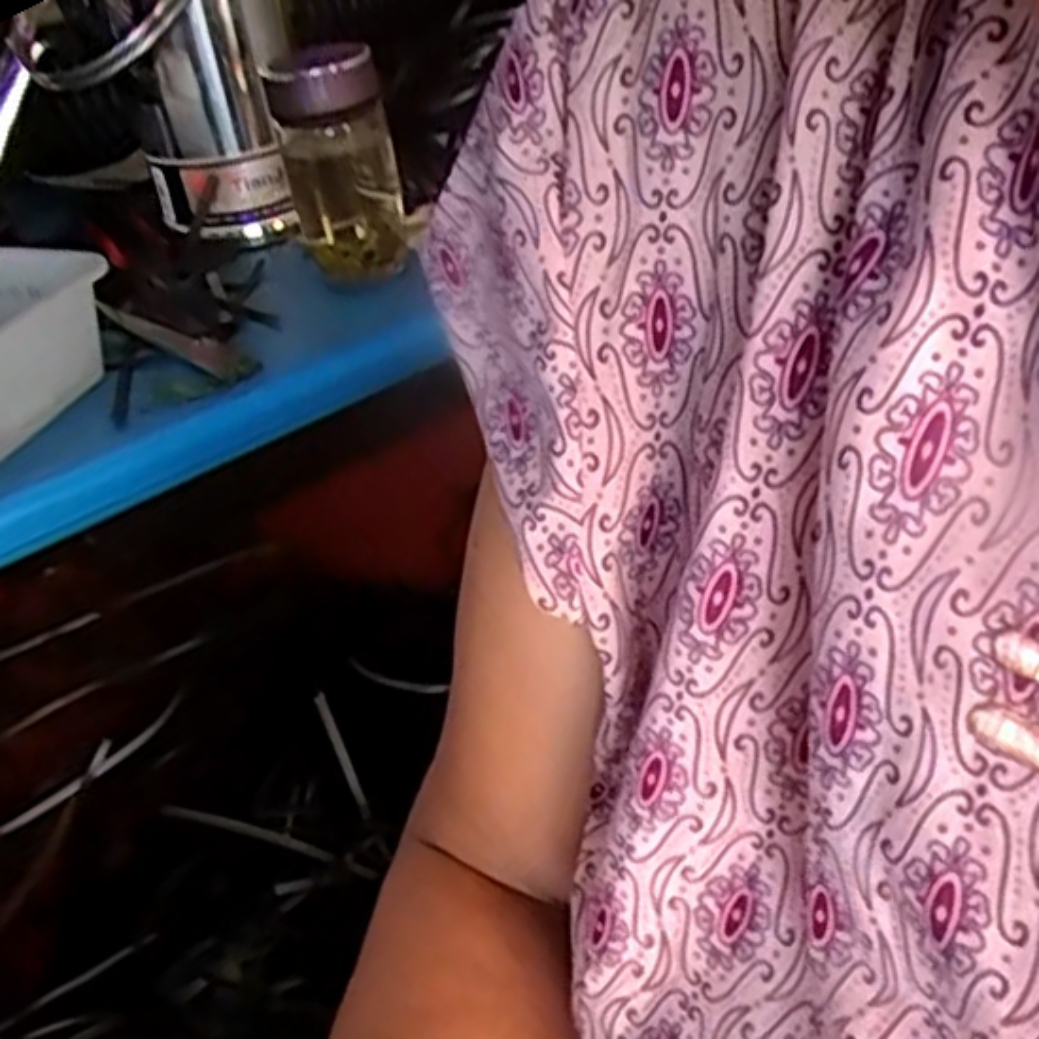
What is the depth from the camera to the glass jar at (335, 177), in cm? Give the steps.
Edge pixels: (312, 46), (371, 279)
Physical size across the line of sight: about 17.3 cm
Apparent size = sqrt((371 - 312)^2 + (279 - 46)^2) = 240 px
Focal length: about 1070 px
Distance = focal length * physical size / apparent size = 1070 * 17.3 / 240 = 77.1 cm
